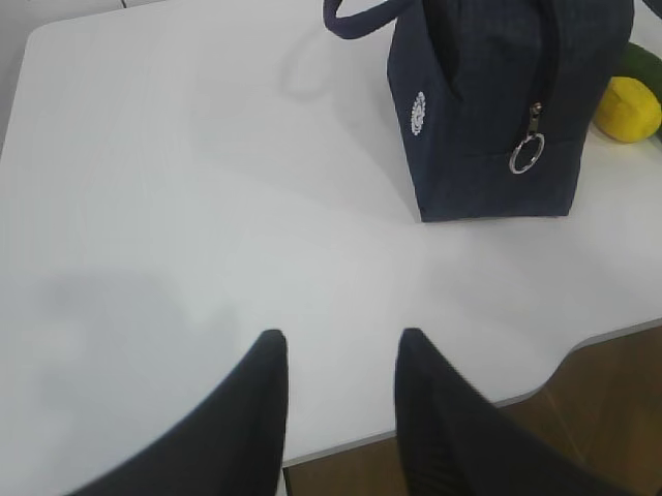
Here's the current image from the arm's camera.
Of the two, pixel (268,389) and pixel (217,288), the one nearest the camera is pixel (268,389).
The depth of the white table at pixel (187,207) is 45.0 cm.
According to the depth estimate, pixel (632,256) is 39.7 cm from the camera.
